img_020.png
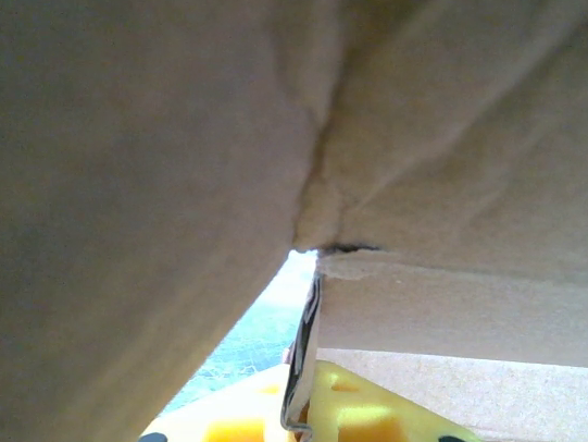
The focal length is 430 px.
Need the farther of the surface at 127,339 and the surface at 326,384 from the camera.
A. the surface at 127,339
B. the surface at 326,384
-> B
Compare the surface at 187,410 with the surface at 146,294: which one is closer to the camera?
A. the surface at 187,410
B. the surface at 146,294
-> B
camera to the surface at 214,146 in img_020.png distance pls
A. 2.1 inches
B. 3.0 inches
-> A
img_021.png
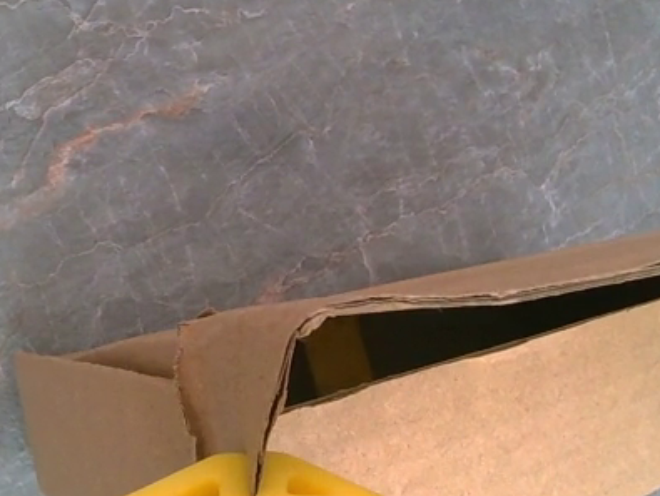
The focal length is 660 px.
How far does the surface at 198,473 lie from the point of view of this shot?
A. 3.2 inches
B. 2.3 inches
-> A
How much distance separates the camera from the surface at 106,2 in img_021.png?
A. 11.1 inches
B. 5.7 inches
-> A
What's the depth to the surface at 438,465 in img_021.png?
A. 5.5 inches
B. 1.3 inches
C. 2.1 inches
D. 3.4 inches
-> A
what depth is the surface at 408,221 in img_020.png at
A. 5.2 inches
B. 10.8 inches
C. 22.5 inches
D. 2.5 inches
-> D
